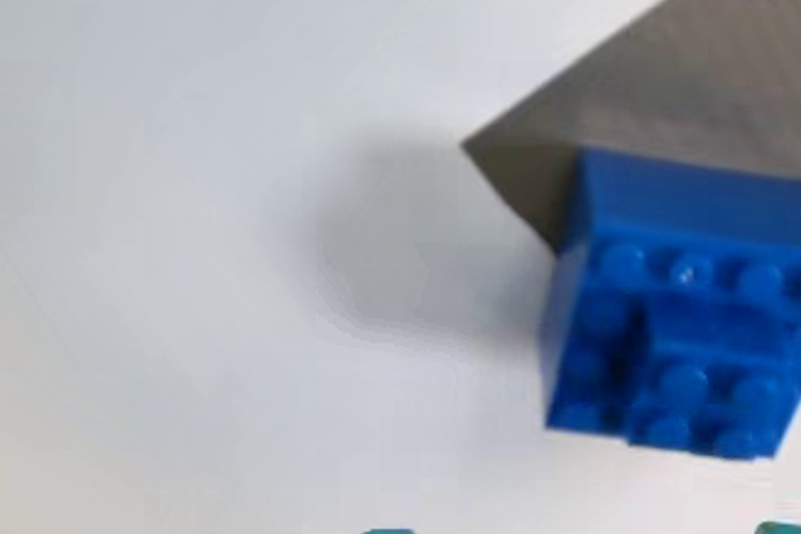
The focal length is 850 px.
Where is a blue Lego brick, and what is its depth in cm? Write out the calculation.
Location: (691, 324)
Endpoints: (679, 449), (725, 171)
Apparent size = √((725 − 679)² + (449 − 171)²) = 282 px
True size ≈ 3.2 cm
Depth = focal length × true size / apparent size = 850 × 3.2 / 282 = 9.6 cm
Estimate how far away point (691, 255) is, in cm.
8.8
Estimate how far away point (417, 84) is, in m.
0.096
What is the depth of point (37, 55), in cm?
9.4
